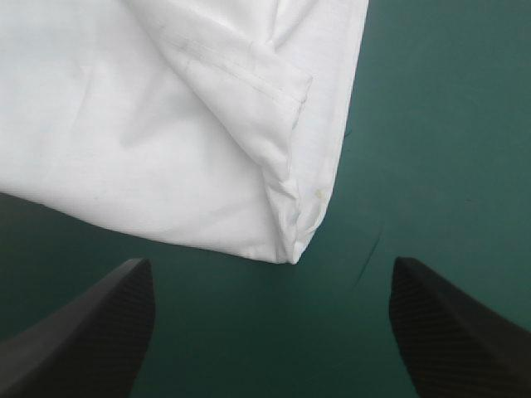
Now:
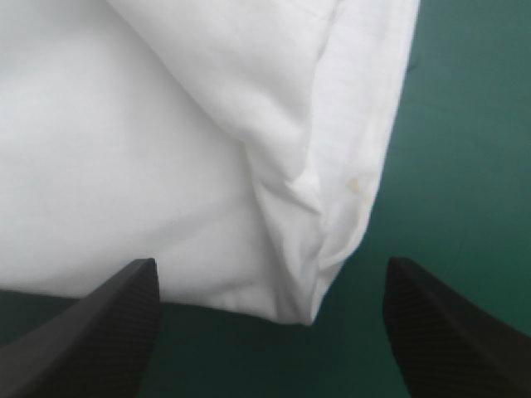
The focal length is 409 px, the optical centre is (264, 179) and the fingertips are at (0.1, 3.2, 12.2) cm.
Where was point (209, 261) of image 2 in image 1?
[242, 229]
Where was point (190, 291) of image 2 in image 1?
[232, 245]
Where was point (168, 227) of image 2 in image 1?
[223, 209]
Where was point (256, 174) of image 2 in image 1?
[267, 183]
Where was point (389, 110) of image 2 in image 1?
[336, 155]
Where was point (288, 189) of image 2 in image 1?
[280, 186]
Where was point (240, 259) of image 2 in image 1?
[258, 229]
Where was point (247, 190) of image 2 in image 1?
[263, 191]
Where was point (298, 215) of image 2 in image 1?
[286, 200]
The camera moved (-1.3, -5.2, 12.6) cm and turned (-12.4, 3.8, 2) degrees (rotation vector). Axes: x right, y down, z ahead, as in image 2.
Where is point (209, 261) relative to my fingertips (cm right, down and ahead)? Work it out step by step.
In image 1: (242, 229)
Lens distortion: small
Without the rotation = (242, 229) rotated by (12.4, -3.8, -2) degrees = (215, 141)
Shift in y = 141 − 261 = -120 px
Pixels from centre = 141 − 179 = -38 px
Depth = (focal length × move down − pixels from centre × move ahead) / shift = (409 × (-5.2) − (-38) × 12.6) / (-120) = (-2126.8 − (-478.8)) / (-120) = -1648 / (-120) = 13.7 cm
Right of the camera = (x − centre x) × depth / focal length = (209 − 264) × 13.7 / 409 = -1.8 cm
Down from the camera = (y − centre y) × depth / focal length = (261 − 179) × 13.7 / 409 = 2.7 cm
Offset = (right, down, depth) − fingertips = (-1.8, 2.7, 13.7) − (0.1, 3.2, 12.2) = (-1.9, -0.5, 1.5) cm
If I closed now, would that point be between the fingertips? no
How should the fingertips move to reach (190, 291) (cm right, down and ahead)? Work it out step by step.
In image 1: (232, 245)
Lens distortion: small
Without the rotation = (232, 245) rotated by (12.4, -3.8, -2) degrees = (206, 158)
Shift in y = 158 − 291 = -133 px
Pixels from centre = 158 − 179 = -21 px
Depth = (focal length × move down − pixels from centre × move ahead) / shift = (409 × (-5.2) − (-21) × 12.6) / (-133) = (-2126.8 − (-264.6)) / (-133) = -1862.2 / (-133) = 14.0 cm
Right of the camera = (x − centre x) × depth / focal length = (190 − 264) × 14.0 / 409 = -2.5 cm
Down from the camera = (y − centre y) × depth / focal length = (291 − 179) × 14.0 / 409 = 3.8 cm
Offset = (right, down, depth) − fingertips = (-2.5, 3.8, 14.0) − (0.1, 3.2, 12.2) = (-2.6, 0.6, 1.8) cm
If I closed now, would that point be between the fingertips? maybe
